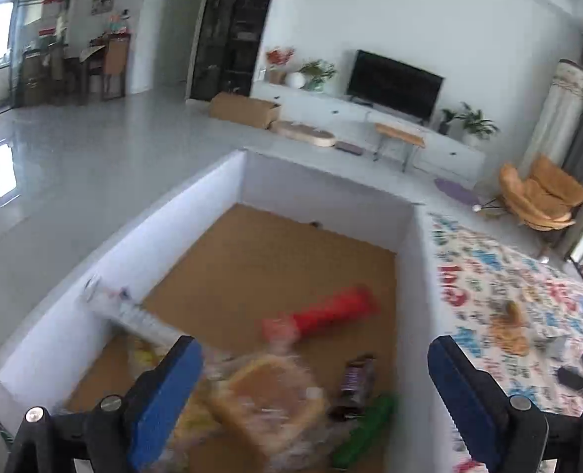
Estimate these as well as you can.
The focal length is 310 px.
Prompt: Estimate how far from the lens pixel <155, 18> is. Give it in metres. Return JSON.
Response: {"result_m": 2.94}

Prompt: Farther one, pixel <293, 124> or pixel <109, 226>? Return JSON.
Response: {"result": "pixel <293, 124>"}

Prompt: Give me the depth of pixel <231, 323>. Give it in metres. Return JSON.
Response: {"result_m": 0.30}

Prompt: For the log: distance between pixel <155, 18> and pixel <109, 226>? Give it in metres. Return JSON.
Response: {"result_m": 3.40}

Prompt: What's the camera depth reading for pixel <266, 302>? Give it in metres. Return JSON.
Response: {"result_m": 0.33}

